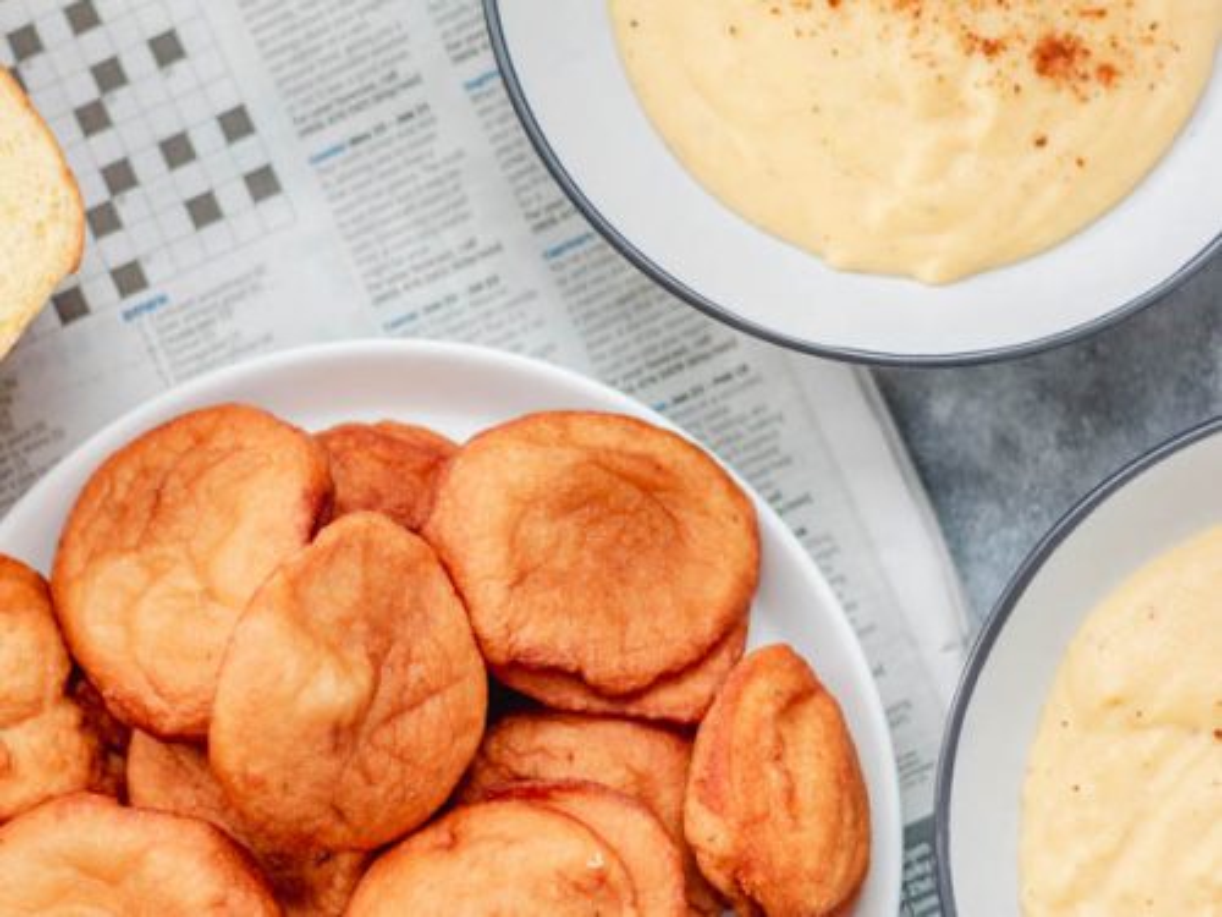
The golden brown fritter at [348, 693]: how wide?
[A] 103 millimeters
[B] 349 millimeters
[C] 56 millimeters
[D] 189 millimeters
[C]
